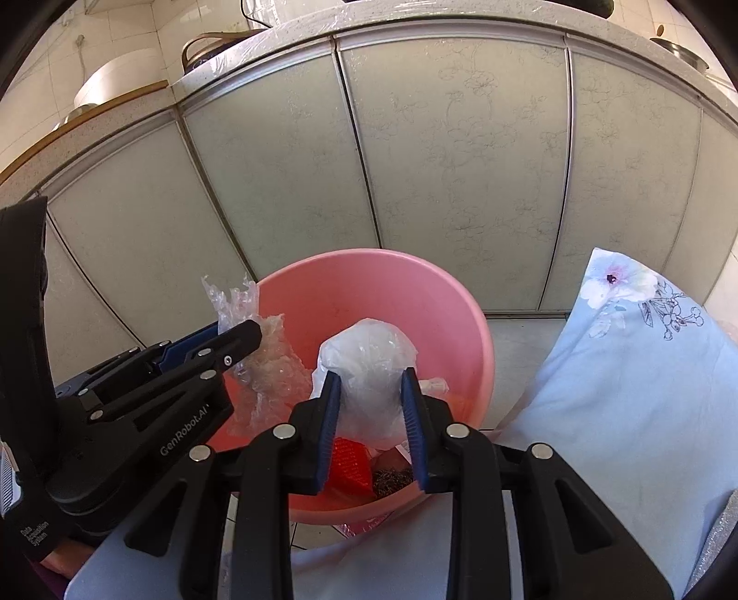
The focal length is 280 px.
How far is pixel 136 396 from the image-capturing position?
0.247 feet

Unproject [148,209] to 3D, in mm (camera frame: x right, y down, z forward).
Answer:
(-439, -188, 410)

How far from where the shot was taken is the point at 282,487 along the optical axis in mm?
55

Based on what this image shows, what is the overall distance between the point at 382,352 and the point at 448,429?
0.169 feet

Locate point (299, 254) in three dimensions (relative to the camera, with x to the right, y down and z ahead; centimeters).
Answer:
(-17.6, -12.6, 68.1)

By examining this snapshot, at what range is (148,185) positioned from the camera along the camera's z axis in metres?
0.397

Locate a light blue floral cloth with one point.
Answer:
(623,369)

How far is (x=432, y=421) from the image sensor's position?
0.084 meters

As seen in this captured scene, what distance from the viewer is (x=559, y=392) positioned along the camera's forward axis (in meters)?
0.135

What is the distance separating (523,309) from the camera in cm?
67.8

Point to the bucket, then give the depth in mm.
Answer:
(369,263), 259 mm

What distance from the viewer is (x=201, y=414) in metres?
0.079

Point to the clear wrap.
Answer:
[272, 369]

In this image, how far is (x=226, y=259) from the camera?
2.145 ft

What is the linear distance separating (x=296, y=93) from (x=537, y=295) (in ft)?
2.300

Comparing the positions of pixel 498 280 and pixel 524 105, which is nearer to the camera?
pixel 524 105

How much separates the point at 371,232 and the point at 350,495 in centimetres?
49.9

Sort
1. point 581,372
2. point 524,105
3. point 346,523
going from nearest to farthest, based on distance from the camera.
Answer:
point 346,523
point 581,372
point 524,105

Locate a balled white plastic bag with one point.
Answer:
(369, 356)

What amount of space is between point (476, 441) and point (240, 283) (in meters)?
0.753

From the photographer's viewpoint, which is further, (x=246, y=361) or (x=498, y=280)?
(x=498, y=280)
